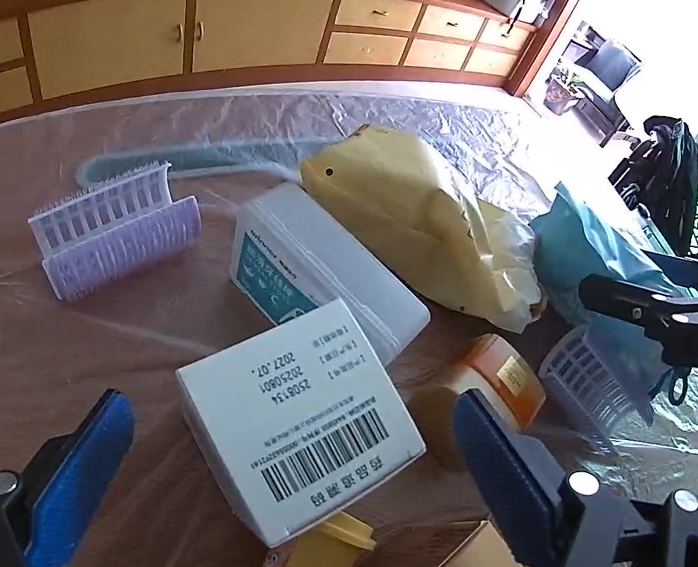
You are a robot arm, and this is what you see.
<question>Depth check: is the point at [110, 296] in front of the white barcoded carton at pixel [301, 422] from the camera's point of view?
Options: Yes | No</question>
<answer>No</answer>
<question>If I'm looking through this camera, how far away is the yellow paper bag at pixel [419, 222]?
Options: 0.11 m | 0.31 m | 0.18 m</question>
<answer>0.18 m</answer>
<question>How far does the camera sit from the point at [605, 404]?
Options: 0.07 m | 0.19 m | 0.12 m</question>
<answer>0.19 m</answer>
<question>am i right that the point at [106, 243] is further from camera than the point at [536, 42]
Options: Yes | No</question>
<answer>No</answer>
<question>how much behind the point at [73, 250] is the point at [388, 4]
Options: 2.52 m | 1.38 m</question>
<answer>1.38 m</answer>
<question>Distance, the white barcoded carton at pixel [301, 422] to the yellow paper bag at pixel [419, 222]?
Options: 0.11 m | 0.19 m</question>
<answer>0.11 m</answer>
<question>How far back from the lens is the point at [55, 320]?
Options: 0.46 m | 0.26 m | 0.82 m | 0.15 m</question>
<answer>0.15 m</answer>
